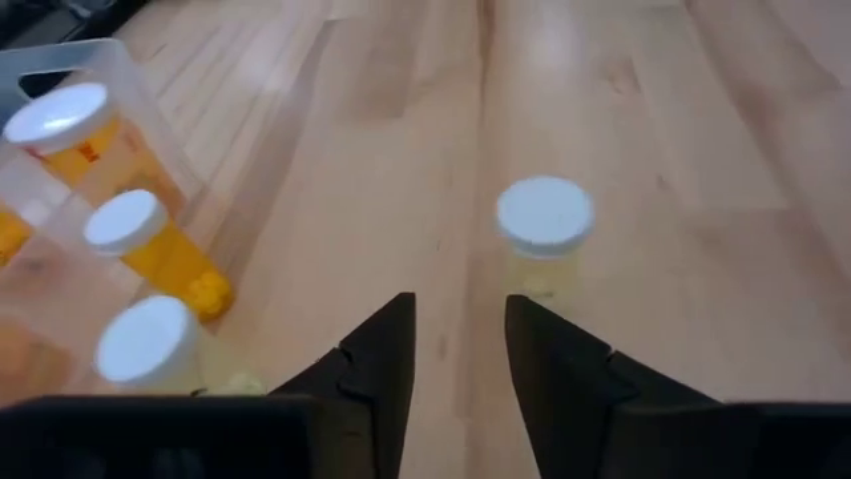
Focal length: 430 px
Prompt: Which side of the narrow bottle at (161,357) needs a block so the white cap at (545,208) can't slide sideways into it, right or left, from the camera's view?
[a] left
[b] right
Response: [b]

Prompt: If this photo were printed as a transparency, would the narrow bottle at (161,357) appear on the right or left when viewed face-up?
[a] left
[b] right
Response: [a]

